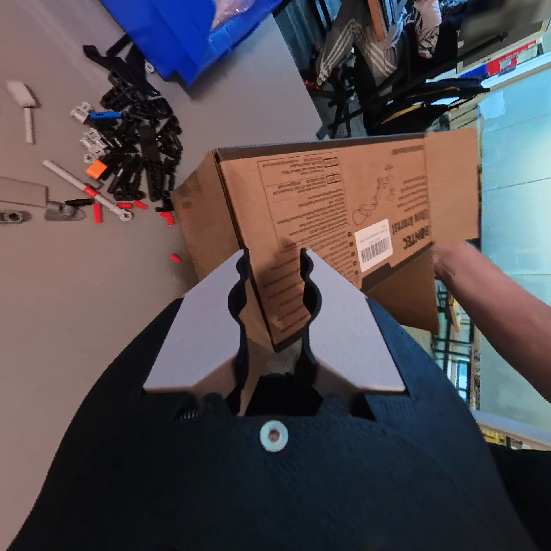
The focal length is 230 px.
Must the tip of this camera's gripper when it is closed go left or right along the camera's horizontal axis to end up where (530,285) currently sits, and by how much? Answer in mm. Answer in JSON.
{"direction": "right", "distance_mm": 1634}

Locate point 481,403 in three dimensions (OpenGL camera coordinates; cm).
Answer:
(114.3, -71.2, -128.2)

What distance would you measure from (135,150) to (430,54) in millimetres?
1682

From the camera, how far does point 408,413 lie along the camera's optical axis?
5.7 centimetres

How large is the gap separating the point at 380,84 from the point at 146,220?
1.794 meters

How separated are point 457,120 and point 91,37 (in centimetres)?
433.5

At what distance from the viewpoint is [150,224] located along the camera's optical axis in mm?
225

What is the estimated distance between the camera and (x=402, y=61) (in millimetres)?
1309

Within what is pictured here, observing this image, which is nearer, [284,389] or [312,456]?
[312,456]

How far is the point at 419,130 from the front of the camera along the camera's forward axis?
5.241 ft

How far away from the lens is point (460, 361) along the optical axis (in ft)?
14.030

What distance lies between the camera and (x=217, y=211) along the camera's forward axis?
0.142m

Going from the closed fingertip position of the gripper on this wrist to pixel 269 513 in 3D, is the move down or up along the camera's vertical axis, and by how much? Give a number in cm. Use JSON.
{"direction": "down", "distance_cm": 5.6}

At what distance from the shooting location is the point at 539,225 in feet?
5.422

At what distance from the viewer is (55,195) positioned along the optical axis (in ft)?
0.577

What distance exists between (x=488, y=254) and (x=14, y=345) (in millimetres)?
2390

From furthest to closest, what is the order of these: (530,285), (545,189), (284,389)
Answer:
(545,189) > (530,285) > (284,389)

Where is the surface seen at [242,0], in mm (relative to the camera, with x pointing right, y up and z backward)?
(-36, 301, -253)

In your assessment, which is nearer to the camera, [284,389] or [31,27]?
[31,27]

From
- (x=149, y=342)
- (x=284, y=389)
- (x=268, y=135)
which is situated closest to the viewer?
(x=149, y=342)

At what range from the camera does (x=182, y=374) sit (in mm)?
65

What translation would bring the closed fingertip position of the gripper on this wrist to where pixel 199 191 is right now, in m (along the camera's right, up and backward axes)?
(-0.052, 0.041, -0.005)

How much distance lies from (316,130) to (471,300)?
39.4cm

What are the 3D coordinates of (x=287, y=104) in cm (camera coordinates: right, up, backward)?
(1.9, 28.1, -37.9)

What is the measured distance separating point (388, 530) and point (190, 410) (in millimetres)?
50

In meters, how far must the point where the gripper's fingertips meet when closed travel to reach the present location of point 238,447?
0.116

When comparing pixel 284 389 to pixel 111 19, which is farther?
pixel 284 389
